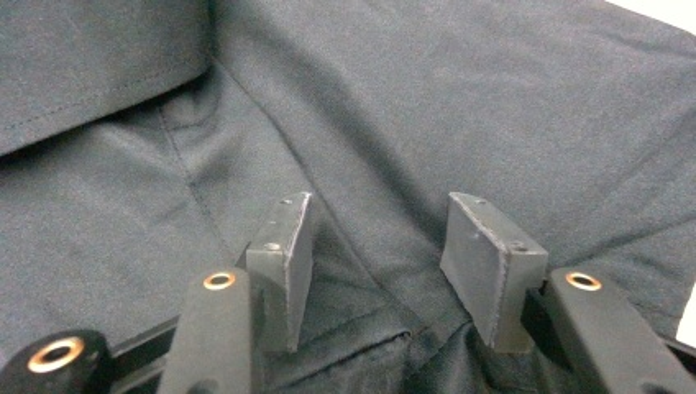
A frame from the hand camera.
the surface at (342, 181) depth estimate: 0.160 metres.
depth to the surface at (256, 268): 0.070 metres.
distance from camera to the surface at (141, 366): 0.062 metres.
the surface at (552, 189) depth: 0.143 metres.
depth of the surface at (263, 81): 0.176 metres.
distance from the surface at (141, 366) to the surface at (319, 176): 0.109 metres.
Euclidean the surface at (552, 189)–the surface at (263, 81): 0.139 metres.
measured distance the surface at (342, 181) to the surface at (256, 268): 0.094 metres.
